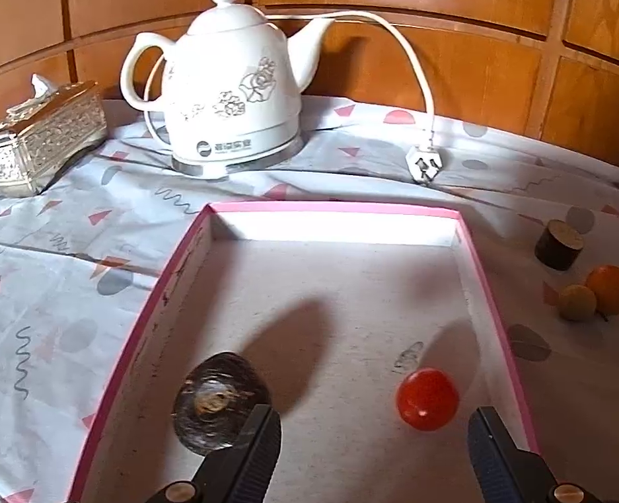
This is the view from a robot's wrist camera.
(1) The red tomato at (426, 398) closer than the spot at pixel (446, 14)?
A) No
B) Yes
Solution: B
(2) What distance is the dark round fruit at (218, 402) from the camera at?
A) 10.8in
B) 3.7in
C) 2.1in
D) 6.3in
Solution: D
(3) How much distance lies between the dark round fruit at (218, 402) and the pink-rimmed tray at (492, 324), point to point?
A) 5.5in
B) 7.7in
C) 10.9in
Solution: A
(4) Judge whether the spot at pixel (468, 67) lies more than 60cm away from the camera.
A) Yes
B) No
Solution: B
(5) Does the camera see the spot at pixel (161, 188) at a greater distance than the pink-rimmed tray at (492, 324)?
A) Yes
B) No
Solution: A
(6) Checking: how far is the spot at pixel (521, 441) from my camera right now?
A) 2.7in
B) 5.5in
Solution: B
